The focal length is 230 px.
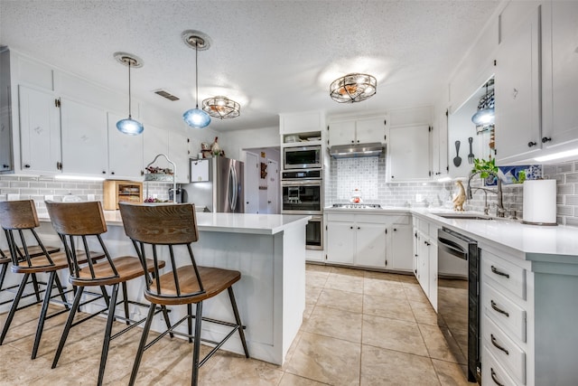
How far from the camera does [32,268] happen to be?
161cm

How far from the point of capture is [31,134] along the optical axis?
2189 mm

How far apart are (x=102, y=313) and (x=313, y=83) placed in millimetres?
2961

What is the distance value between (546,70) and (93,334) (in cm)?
335

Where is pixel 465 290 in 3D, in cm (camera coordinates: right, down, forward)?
(102, 57, 136)

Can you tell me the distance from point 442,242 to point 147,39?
2.82 meters

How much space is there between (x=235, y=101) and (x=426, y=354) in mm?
3122

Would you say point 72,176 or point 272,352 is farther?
point 72,176

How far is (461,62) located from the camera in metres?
2.26

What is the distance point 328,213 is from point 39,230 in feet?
10.8

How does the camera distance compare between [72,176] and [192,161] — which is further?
[192,161]

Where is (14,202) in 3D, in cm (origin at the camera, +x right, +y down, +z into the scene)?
(-182, 6, 155)

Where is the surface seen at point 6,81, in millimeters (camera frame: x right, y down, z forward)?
(-2497, -983, 2070)

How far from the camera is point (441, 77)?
2568 millimetres

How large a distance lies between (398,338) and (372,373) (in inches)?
18.2

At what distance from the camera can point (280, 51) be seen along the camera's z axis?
2.11 meters

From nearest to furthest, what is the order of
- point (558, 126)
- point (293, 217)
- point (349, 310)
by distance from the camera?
point (558, 126), point (293, 217), point (349, 310)

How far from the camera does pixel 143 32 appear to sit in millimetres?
1855

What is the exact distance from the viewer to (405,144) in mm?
3418

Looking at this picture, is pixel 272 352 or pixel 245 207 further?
pixel 245 207

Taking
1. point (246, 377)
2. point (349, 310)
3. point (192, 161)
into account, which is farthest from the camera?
point (192, 161)

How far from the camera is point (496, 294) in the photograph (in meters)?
1.09

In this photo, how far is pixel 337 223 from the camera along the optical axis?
344cm
